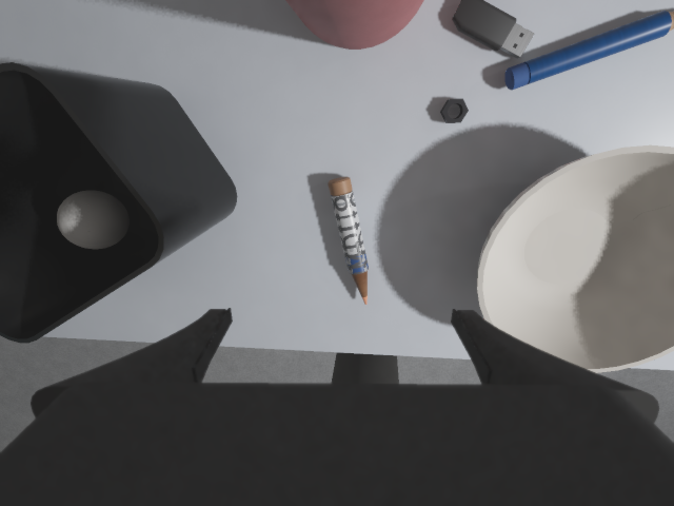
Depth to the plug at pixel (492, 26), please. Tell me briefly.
About 172 millimetres from the camera.
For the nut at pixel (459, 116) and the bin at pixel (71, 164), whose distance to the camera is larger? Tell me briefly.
the bin
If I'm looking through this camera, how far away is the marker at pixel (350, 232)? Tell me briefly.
216 millimetres or so.
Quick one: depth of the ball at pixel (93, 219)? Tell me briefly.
208 millimetres, roughly.
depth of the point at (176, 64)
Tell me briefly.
About 203 millimetres.
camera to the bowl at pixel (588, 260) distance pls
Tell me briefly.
Around 216 millimetres.
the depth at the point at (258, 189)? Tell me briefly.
Depth: 227 millimetres.
